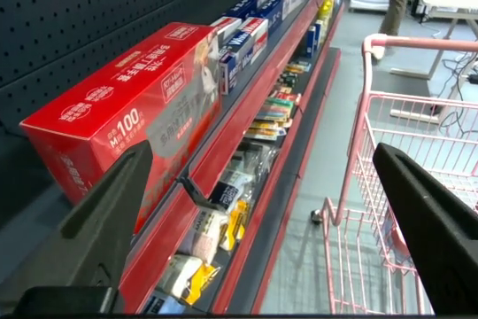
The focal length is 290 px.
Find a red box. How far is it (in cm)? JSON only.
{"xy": [148, 98], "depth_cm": 25.1}
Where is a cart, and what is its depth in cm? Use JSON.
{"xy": [452, 154], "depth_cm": 165.1}
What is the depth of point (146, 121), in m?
0.255
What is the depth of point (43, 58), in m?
0.468
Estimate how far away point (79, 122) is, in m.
0.213
